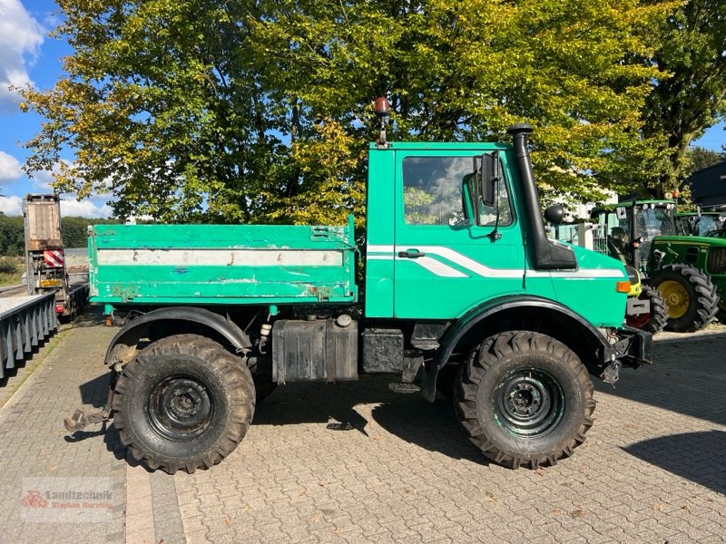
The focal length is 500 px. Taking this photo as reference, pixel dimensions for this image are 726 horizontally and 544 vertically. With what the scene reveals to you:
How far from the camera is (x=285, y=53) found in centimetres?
878

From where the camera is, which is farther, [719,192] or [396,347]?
[719,192]

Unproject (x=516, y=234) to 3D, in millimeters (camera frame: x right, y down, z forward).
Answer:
(1264, -309, 4141)

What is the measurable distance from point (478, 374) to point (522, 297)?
70cm

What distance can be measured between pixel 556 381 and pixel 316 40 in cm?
700

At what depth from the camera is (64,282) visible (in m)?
12.6

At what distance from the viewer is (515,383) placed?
406 cm

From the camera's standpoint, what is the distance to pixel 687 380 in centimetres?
639

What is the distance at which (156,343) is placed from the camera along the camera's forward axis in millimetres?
4137

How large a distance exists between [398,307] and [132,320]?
2278 millimetres

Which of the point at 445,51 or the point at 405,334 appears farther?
the point at 445,51

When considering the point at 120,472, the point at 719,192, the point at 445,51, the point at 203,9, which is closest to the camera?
the point at 120,472

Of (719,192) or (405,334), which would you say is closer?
(405,334)

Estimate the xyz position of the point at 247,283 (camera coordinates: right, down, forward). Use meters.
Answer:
(-0.95, 0.09, 4.13)

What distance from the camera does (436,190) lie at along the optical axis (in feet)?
13.7

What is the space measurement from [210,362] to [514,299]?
2.47m

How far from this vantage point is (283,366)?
4199 millimetres

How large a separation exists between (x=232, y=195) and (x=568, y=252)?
7246 millimetres

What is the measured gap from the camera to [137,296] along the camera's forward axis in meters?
4.16

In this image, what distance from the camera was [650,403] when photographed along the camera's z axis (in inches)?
216

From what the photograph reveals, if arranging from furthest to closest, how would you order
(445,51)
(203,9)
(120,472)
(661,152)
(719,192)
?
(719,192) → (661,152) → (203,9) → (445,51) → (120,472)

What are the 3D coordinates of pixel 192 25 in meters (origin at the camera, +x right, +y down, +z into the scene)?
(-3.36, -4.87, 9.96)

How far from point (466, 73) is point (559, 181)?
2.54 metres
